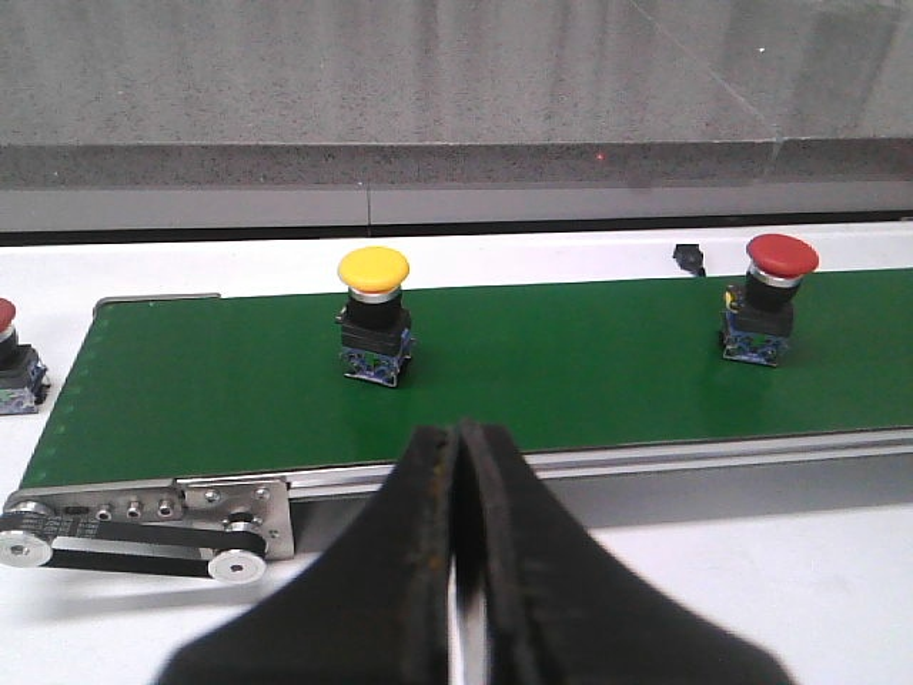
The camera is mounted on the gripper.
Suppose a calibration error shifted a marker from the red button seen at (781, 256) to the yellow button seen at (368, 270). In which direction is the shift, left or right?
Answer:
Left.
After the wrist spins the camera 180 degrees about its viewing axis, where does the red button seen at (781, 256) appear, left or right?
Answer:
Left.
